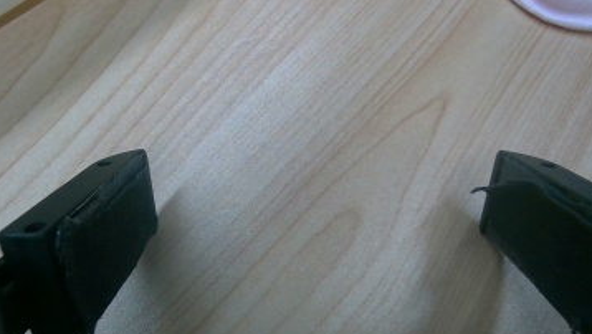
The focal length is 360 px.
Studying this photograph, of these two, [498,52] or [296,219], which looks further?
[498,52]

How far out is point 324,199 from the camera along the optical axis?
10.1cm

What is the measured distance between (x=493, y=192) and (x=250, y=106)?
2.80 inches

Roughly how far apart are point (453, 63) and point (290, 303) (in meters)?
0.093

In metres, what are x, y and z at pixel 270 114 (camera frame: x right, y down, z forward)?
(-0.008, -0.016, 0.112)

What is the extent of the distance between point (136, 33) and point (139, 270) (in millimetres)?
81

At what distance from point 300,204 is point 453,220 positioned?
43 millimetres

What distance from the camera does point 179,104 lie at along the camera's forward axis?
0.113m

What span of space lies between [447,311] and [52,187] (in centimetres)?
11.3

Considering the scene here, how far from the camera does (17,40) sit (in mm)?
122

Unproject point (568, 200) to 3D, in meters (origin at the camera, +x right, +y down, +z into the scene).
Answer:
(0.048, 0.006, 0.064)

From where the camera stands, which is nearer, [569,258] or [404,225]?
[569,258]

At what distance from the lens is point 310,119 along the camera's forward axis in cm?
11.1

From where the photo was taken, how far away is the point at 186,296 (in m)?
0.090

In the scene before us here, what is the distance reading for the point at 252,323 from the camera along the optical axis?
0.088 m

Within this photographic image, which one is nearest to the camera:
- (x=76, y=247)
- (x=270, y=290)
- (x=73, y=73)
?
(x=76, y=247)

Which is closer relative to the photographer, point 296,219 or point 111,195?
point 111,195

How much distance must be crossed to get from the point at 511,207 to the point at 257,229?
0.061 metres

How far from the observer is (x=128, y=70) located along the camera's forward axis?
4.63 inches

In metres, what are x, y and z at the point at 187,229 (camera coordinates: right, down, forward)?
(-0.029, 0.017, 0.097)

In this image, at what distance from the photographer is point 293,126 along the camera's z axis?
11.0cm

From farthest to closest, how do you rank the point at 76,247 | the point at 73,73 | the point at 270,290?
the point at 73,73 > the point at 270,290 > the point at 76,247

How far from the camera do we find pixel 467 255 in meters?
0.095
